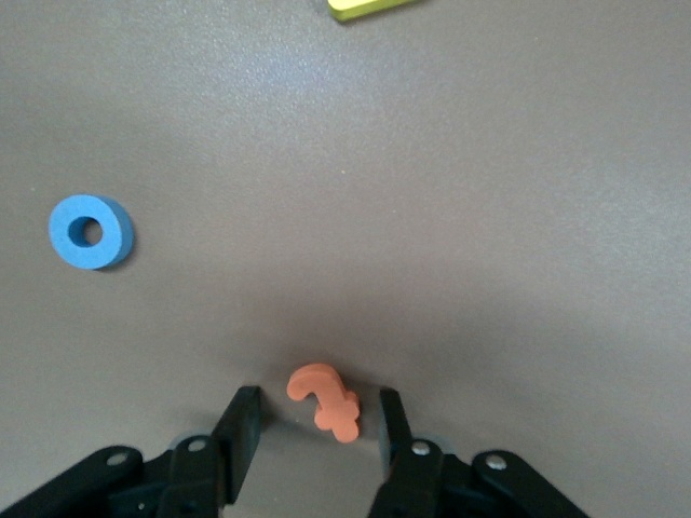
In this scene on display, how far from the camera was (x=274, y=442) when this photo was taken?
6.20 inches

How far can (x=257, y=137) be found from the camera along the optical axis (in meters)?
0.141

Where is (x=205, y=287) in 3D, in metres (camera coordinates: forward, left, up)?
(0.149, 0.051, -0.010)

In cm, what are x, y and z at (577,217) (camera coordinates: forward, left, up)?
(14.4, -7.9, 1.5)

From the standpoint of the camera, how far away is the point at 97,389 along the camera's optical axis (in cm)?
15.5

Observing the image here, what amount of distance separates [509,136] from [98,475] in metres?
0.154

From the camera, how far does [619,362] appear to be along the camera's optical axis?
15.1 centimetres

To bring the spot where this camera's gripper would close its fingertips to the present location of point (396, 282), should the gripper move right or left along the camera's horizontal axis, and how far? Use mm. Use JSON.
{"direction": "right", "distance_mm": 28}

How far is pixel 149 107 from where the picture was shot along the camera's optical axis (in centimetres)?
14.0

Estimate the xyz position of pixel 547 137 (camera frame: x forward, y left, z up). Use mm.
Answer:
(140, -67, 42)

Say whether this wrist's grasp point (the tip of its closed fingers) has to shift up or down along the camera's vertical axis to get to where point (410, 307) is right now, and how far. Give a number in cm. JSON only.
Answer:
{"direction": "up", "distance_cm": 4.3}

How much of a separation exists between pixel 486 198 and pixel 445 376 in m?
0.066

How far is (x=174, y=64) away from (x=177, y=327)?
0.091 m

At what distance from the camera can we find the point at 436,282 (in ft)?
0.485

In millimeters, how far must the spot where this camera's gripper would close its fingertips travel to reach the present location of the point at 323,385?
25

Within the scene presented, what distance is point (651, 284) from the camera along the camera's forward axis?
14.7cm

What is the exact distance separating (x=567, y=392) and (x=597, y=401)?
1.2 centimetres

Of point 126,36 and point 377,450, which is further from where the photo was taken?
point 377,450

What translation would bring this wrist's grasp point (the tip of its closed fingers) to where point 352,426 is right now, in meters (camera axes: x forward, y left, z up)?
(-0.017, -0.012, 0.001)

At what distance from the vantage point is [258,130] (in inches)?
5.55

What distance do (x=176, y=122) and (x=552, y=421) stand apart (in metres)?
0.172

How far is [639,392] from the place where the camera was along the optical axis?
0.153m
